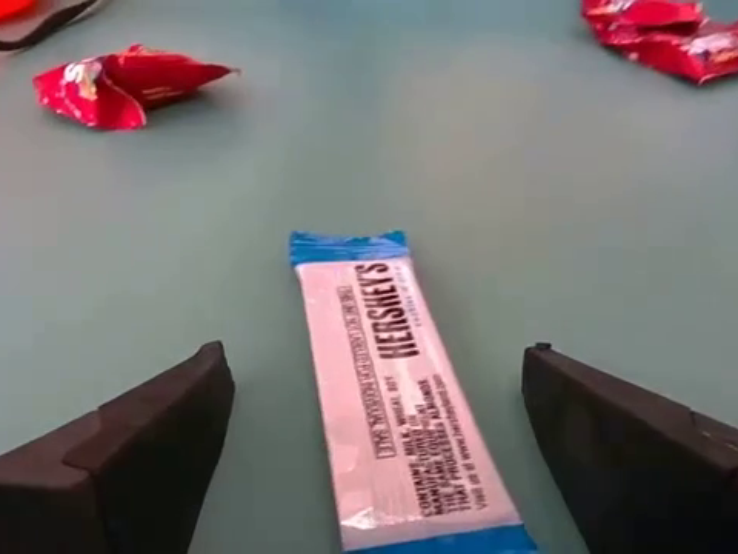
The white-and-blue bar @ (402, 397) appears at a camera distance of 10.2 centimeters.
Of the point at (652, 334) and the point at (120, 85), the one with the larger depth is the point at (120, 85).
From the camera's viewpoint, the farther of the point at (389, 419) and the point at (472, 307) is the point at (472, 307).
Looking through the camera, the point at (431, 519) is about 8.5 centimeters away.
